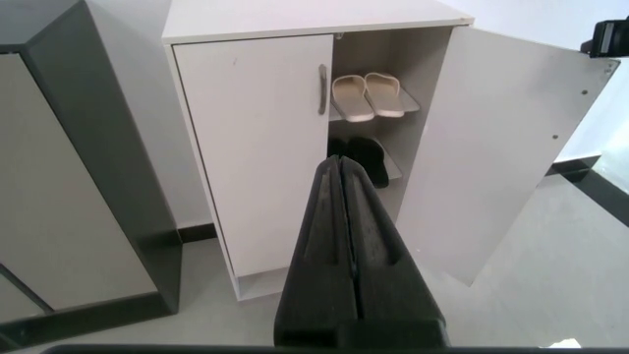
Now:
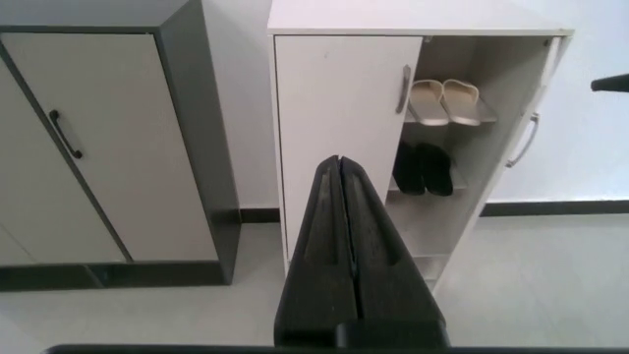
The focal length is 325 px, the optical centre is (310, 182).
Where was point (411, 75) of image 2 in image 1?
[328, 74]
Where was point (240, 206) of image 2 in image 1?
[177, 225]
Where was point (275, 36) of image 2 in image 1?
[173, 46]
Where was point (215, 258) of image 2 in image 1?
[153, 288]
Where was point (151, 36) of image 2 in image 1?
[17, 56]
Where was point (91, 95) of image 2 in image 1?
out of view
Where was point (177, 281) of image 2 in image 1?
[114, 321]
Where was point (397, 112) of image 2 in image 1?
[320, 113]
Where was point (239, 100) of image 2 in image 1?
[155, 115]
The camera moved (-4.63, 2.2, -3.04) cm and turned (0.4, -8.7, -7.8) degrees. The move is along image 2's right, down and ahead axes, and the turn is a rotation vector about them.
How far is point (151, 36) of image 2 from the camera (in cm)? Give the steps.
In image 1: (17, 56)
Lens distortion: small
Corrected for the turn = (17, 56) rotated by (-0.4, 8.7, 7.8) degrees = (113, 41)
Disparity in x = 113 − 151 = -38 px
Pixels from centre = 113 − 310 = -197 px
Depth = (focal length × move right − pixels from centre × move ahead) / disparity = (325 × (-4.63) − (-197) × (-3.04)) / (-38) = (-1504.75 − 598.88) / (-38) = -2103.63 / (-38) = 55.4 cm
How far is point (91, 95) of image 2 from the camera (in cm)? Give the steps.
In image 1: out of view, so can't triangulate
Estimated depth ≈ 63.4 cm
